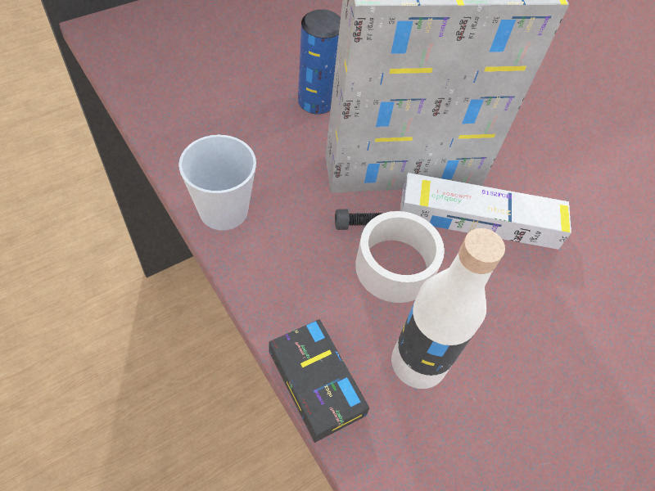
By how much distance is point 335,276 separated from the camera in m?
0.670

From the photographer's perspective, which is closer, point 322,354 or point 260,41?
point 322,354

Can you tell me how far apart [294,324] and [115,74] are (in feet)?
1.512

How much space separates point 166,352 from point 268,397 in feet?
0.890

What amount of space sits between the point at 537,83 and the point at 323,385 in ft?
1.929

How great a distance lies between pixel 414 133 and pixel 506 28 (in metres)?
0.152

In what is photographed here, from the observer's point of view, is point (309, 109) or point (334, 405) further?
point (309, 109)

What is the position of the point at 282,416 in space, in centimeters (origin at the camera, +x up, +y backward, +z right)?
(-39.5, -134.2, -10.3)

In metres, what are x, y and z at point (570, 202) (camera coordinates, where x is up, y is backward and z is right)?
(0.056, -0.757, 0.316)

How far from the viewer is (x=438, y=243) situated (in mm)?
647

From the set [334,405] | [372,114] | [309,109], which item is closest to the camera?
[334,405]

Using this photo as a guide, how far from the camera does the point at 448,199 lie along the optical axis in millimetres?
695

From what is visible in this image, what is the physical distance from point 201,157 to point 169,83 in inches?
8.46

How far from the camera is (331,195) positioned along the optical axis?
28.84 inches

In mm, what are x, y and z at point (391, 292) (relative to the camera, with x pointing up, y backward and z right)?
(-52, -639, 71)

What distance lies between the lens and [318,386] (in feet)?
1.864

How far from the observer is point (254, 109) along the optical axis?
804mm

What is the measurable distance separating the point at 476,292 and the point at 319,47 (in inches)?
15.58

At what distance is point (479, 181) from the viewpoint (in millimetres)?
751

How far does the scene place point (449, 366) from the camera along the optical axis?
0.562m

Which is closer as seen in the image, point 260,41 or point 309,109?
point 309,109

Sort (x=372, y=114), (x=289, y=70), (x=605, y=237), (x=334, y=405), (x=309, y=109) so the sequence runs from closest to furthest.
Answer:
(x=334, y=405)
(x=372, y=114)
(x=605, y=237)
(x=309, y=109)
(x=289, y=70)

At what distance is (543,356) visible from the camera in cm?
63.5
